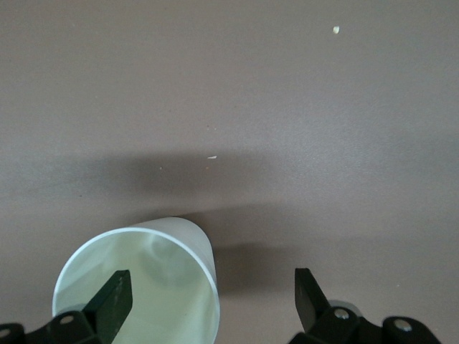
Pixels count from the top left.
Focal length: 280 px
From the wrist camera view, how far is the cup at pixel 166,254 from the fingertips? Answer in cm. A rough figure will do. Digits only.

6

